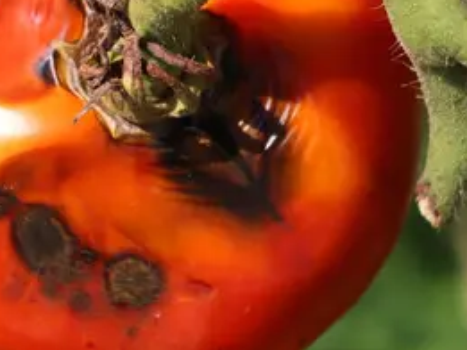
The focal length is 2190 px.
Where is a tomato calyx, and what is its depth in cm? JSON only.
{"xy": [142, 63], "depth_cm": 25.5}
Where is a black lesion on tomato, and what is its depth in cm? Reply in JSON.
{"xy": [224, 149], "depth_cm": 27.0}
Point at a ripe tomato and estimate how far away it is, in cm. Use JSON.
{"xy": [81, 197], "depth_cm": 27.1}
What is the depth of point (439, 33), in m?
0.24
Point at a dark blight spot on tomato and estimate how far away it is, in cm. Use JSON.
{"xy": [45, 243], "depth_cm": 27.5}
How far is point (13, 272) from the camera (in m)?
0.28
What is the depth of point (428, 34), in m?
0.24
